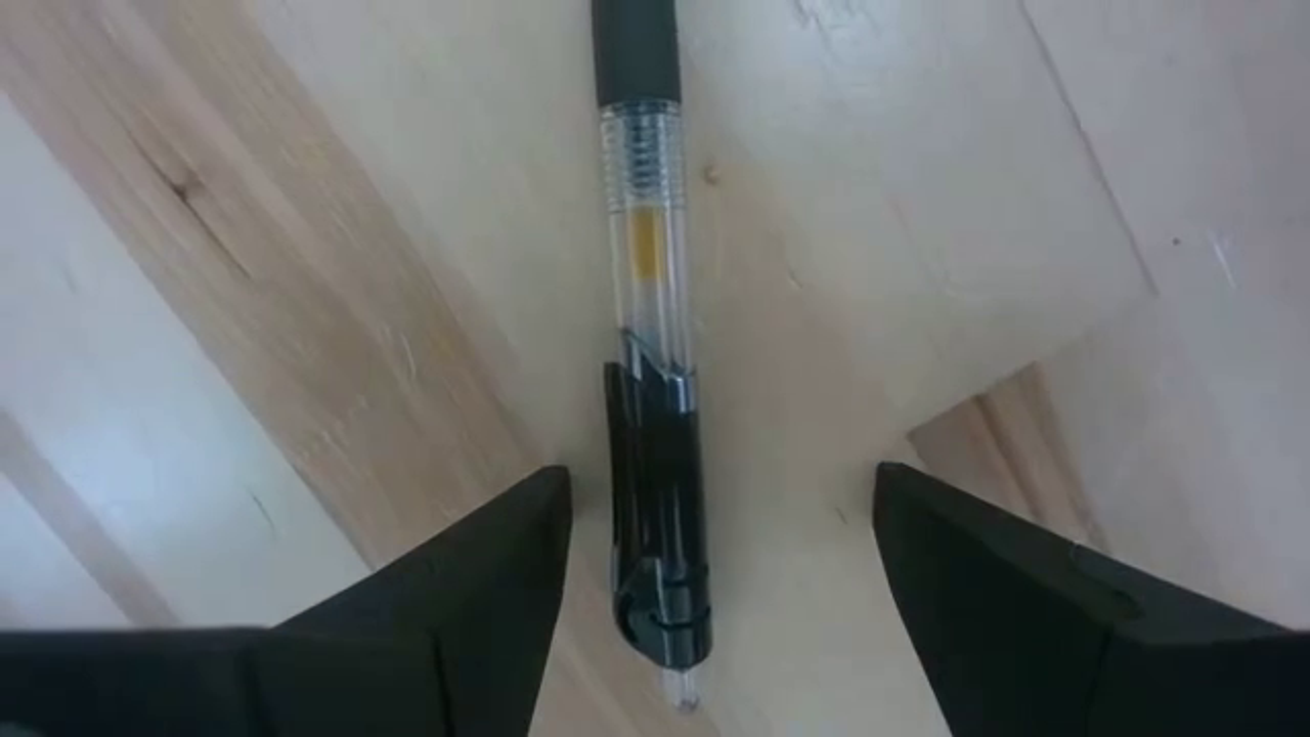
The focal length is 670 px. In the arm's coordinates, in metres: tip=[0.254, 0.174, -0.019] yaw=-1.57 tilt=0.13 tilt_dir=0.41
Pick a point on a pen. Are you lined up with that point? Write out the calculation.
Pen: at (658, 566)
Going straight down, the gripper lands at: (721, 483)
Error right in the image ≈ -0.009 m
Error up in the image ≈ -0.009 m
Image right, in the arm's axes = (cos(yaw), sin(yaw)) = (cos(-1.57), sin(-1.57)) = (0.001, -1.000)
Image up, in the arm's axes = (-sin(yaw), cos(yaw)) = (1.000, 0.001)
Move = error right × image right + error up × image up = -0.009 × (0.001, -1.000) + (-0.009) × (1.000, 0.001) = (-0.009, 0.009) m
Target = tip + move = (0.254, 0.174) + (-0.009, 0.009) = (0.245, 0.183) m
Distance to move = √((-0.009)² + 0.009²) = 0.013 m
Lined up (within 0.02 m)? 0.013 < 0.02, so yes
